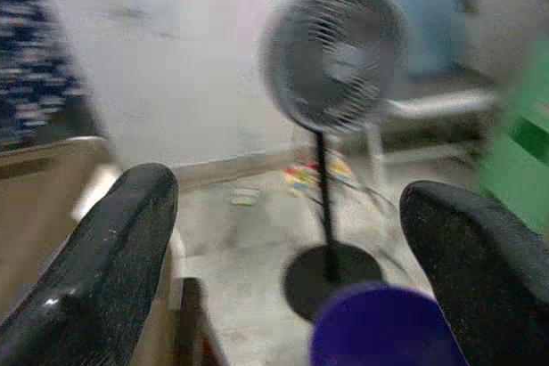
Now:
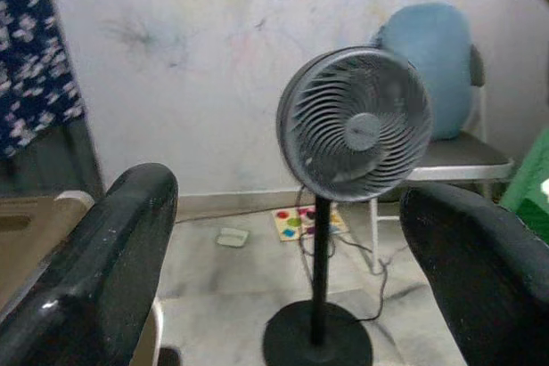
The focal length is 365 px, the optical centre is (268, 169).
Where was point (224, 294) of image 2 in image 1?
[241, 247]
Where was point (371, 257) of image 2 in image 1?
[378, 199]
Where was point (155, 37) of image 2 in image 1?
[145, 10]
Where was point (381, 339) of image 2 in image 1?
[393, 269]
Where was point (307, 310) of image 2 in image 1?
[321, 251]
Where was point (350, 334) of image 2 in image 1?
[362, 266]
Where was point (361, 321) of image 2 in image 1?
[373, 257]
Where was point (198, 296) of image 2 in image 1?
[218, 252]
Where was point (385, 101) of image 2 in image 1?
[363, 30]
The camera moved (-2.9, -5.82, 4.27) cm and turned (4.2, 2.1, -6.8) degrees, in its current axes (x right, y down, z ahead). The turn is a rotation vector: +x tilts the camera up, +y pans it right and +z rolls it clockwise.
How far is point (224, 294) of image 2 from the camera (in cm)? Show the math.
Match in image 1: (241, 247)
Lens distortion: small
With the camera's turn undone = (241, 247) rotated by (-4.2, -2.1, 6.8) degrees = (216, 271)
Disparity in y = 271 − 294 = -23 px
Pixels from centre = 271 − 169 = 102 px
Depth = (focal length × move down − pixels from centre × move ahead) / disparity = (365 × (-5.82) − 102 × 4.27) / (-23) = (-2124.3 − 435.54) / (-23) = -2559.84 / (-23) = 111.3 cm
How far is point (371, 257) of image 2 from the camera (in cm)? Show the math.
Match in image 1: (378, 199)
Lens distortion: small
With the camera's turn undone = (378, 199) rotated by (-4.2, -2.1, 6.8) degrees = (359, 238)
Disparity in y = 238 − 257 = -19 px
Pixels from centre = 238 − 169 = 69 px
Depth = (focal length × move down − pixels from centre × move ahead) / disparity = (365 × (-5.82) − 69 × 4.27) / (-19) = (-2124.3 − 294.63) / (-19) = -2418.93 / (-19) = 127.3 cm
